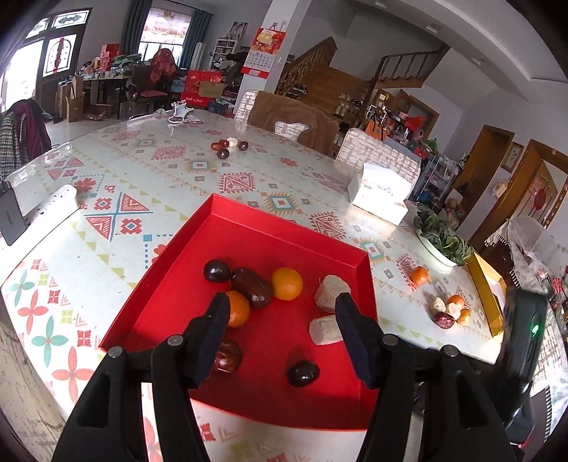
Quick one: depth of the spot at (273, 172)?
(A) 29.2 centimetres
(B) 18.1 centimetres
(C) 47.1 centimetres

(C)

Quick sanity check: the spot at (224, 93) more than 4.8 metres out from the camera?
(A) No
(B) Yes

(A)

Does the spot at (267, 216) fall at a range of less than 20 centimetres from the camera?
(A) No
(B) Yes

(A)

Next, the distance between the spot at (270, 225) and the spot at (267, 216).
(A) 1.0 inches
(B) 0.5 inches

(B)

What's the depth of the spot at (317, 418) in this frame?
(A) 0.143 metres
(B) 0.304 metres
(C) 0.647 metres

(A)

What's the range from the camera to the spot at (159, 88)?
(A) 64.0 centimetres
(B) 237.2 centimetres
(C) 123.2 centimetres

(B)

